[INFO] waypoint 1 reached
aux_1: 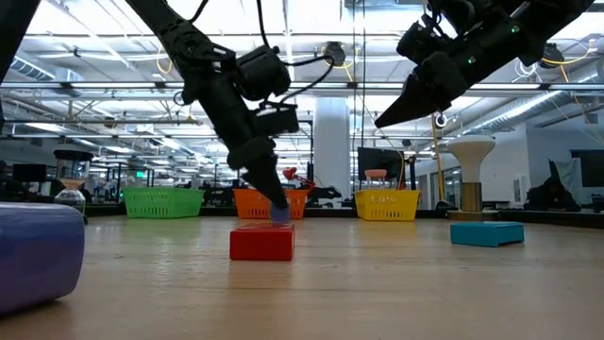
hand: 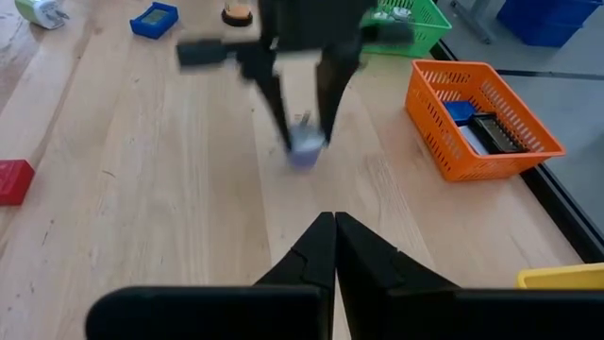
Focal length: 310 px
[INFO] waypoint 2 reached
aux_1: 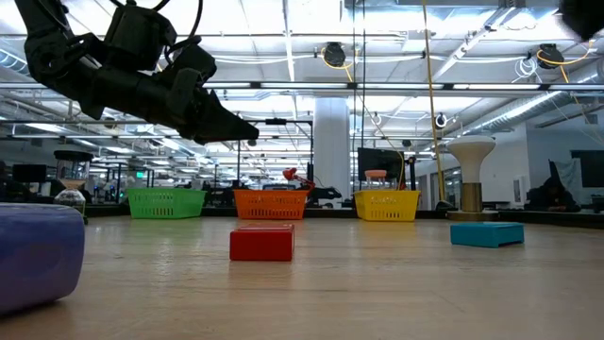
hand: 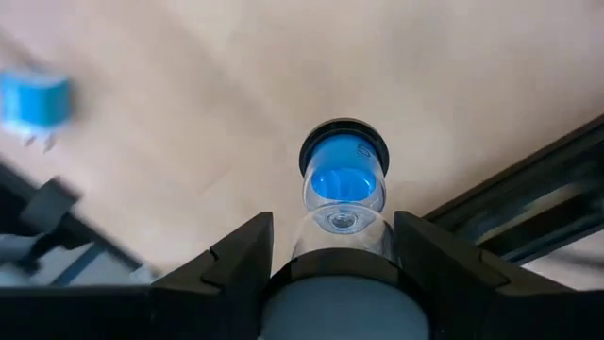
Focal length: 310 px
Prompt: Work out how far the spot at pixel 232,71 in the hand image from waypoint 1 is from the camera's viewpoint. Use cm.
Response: ~38.1 centimetres

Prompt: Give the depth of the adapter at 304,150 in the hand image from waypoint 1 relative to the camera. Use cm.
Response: ~26.8 centimetres

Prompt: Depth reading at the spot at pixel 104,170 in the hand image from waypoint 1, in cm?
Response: ~26.9 centimetres

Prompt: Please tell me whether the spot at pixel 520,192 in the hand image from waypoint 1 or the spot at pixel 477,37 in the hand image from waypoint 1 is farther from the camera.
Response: the spot at pixel 477,37 in the hand image from waypoint 1

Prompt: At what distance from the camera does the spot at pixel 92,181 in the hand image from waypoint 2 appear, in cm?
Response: ~24.7 centimetres

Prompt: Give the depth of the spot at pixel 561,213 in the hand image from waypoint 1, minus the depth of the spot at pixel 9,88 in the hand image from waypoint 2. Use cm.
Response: 12.8 centimetres

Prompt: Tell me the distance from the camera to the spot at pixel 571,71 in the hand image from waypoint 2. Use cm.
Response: ~19.1 centimetres

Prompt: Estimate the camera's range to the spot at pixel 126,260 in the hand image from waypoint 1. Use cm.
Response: ~22.7 centimetres

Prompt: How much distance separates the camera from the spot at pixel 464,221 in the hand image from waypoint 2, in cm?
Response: ~22.6 centimetres

